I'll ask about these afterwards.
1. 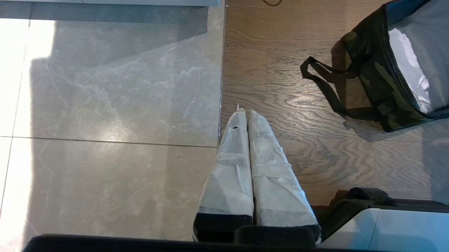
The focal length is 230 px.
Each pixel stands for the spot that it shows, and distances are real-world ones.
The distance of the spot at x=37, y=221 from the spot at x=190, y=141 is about four hundred eighty-eight millimetres.
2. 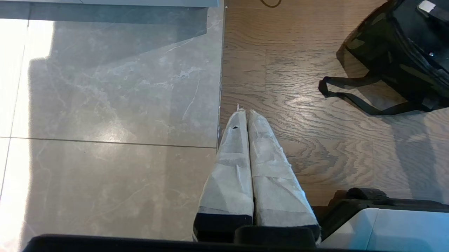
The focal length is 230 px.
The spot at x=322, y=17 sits six hundred seventy-eight millimetres from the camera.
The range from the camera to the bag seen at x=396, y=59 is five hundred twenty-eight millimetres.
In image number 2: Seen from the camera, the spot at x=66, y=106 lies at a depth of six hundred fifty-four millimetres.
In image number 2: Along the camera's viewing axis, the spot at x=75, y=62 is six hundred seventy millimetres out.
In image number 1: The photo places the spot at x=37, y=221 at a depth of six hundred thirty-two millimetres.
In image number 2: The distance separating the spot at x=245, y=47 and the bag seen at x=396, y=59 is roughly three hundred eighty-one millimetres.
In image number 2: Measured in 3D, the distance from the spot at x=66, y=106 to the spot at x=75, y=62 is one hundred thirty-six millimetres.
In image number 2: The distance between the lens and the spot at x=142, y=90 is six hundred fifty-five millimetres.
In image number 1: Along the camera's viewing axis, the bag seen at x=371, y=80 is six hundred six millimetres out.
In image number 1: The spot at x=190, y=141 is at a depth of six hundred thirty-five millimetres.
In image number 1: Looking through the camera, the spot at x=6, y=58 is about six hundred eighty-four millimetres away.
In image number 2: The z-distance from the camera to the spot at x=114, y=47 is six hundred seventy-five millimetres.
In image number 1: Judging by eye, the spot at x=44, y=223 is six hundred twenty-nine millimetres from the camera.
